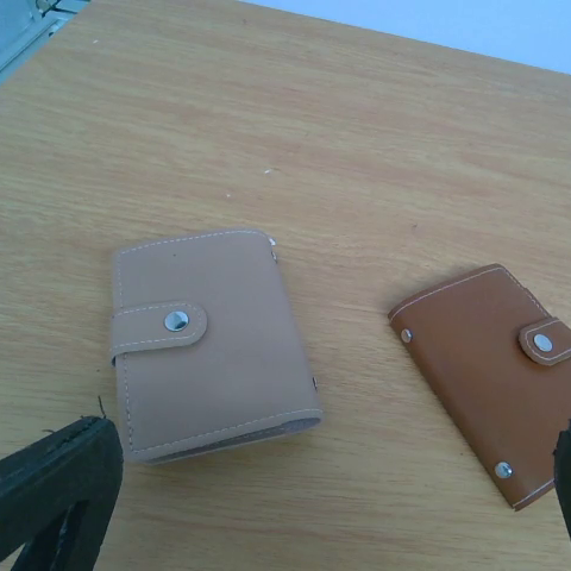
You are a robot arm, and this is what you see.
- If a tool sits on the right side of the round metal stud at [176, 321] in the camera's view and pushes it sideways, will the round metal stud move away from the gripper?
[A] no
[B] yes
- B
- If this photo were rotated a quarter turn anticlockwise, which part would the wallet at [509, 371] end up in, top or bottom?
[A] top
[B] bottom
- A
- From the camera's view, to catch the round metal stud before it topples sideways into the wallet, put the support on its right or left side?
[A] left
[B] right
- B
